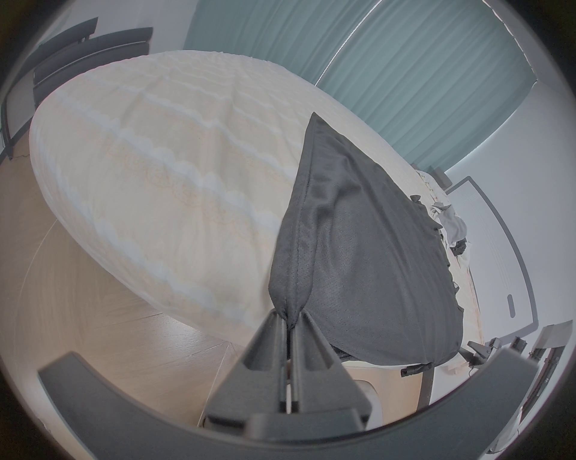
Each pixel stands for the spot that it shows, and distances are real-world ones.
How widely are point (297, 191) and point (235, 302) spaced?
11.5cm

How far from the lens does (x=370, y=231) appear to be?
0.609ft

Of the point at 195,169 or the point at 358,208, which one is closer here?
the point at 195,169

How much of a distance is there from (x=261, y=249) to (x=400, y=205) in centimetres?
32.1

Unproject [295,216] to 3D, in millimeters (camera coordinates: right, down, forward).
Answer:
(7, -11, 133)

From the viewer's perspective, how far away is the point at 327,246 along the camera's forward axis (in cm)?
13.9

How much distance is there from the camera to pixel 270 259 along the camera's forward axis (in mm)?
110

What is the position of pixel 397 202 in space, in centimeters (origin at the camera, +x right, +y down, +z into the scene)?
(23.1, -5.8, 28.1)

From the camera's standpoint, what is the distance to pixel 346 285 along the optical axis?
128 millimetres

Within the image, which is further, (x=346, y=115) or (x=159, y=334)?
(x=346, y=115)

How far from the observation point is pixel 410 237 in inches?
9.53

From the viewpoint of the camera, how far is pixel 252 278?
0.101 m

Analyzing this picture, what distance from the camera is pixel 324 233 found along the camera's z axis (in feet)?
0.473

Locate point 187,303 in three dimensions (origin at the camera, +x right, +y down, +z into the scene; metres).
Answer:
(-0.070, 0.052, 0.092)

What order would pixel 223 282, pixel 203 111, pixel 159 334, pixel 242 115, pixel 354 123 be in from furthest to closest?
pixel 354 123
pixel 159 334
pixel 242 115
pixel 203 111
pixel 223 282

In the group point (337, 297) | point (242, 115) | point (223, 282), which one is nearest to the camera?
point (223, 282)

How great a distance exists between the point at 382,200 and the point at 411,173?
0.924 metres

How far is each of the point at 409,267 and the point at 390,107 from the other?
170.4 cm

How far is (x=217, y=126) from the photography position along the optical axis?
148 millimetres

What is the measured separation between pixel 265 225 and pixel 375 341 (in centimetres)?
15.1

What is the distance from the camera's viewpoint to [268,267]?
0.353 ft

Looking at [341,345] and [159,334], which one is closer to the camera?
[341,345]

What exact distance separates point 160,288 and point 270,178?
0.441 feet
